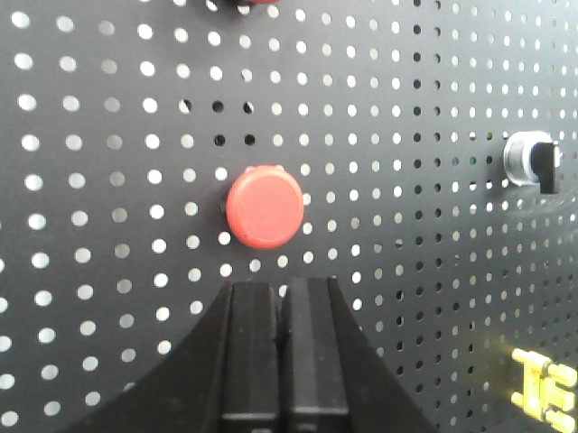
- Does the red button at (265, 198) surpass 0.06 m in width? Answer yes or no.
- no
